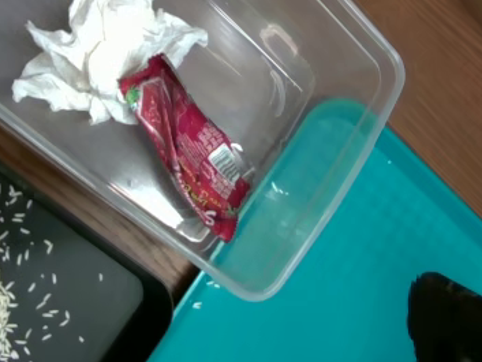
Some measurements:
* **gripper tip distance to the black tray @ (x=118, y=306):** 24.6cm
* **the red wrapper @ (x=193, y=145) fingertip range:** 21.6cm
* **claw tip to the white tissue @ (x=120, y=33) distance:** 20.9cm
